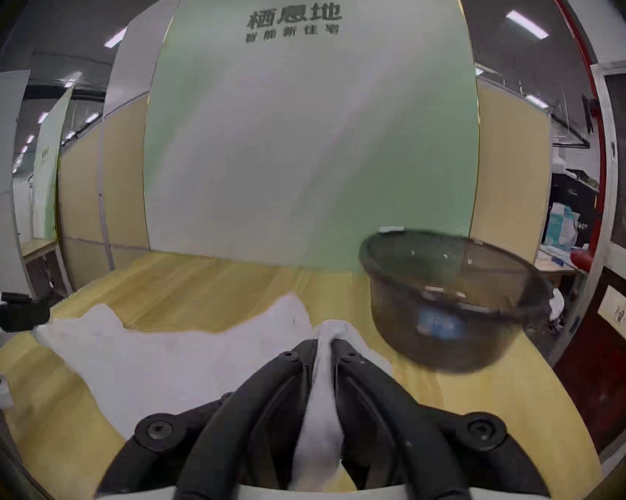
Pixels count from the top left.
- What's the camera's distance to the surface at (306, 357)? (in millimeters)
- ~90 millimeters
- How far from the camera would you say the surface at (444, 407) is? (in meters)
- ~0.202 meters
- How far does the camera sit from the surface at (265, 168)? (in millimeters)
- ~578 millimeters
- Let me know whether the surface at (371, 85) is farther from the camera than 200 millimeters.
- Yep
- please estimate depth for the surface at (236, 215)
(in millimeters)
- ~634 millimeters
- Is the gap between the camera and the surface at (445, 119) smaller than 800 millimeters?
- Yep
